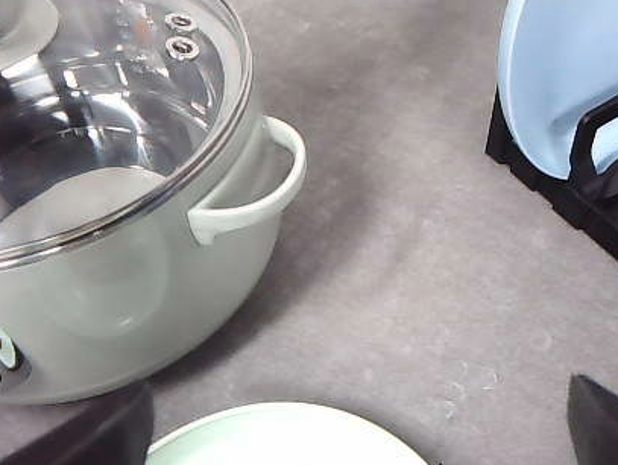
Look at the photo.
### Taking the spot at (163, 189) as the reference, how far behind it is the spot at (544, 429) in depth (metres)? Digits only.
0.056

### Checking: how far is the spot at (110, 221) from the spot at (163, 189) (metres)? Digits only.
0.026

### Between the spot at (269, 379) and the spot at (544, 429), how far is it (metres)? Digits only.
0.154

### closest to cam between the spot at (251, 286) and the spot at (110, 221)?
spot at (110, 221)

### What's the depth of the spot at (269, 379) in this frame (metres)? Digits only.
0.395

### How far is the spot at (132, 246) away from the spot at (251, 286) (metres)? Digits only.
0.102

